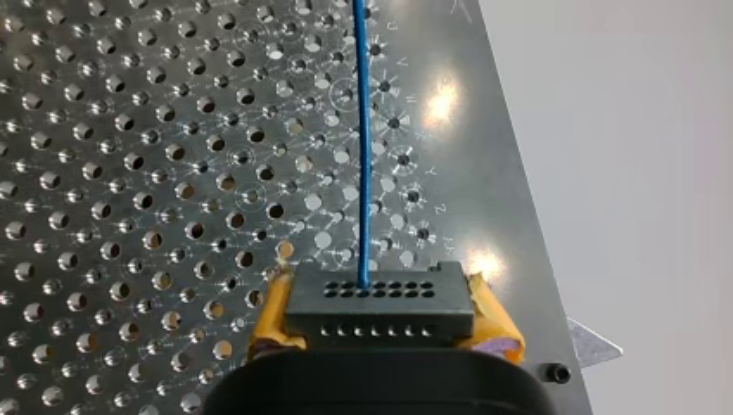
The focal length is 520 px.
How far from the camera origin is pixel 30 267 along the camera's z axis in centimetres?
24.8

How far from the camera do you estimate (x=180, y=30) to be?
0.264 m

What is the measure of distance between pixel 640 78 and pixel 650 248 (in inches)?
3.82

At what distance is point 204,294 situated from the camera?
0.254m

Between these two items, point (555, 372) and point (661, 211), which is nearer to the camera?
point (555, 372)

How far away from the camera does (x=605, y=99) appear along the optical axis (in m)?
0.297

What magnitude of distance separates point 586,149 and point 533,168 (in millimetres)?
34

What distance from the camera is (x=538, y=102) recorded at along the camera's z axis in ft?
0.957

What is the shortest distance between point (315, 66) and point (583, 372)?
219mm

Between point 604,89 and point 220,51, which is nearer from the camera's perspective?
point 220,51

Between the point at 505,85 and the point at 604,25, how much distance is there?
70 millimetres

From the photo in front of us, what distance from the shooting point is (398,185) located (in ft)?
0.881

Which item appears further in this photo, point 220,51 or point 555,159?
point 555,159

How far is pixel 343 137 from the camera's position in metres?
0.267

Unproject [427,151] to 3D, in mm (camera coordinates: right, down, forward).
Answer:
(31, -37, 272)

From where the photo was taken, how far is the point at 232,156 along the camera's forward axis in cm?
26.1

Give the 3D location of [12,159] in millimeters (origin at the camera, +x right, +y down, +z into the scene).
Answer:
(-171, -30, 251)
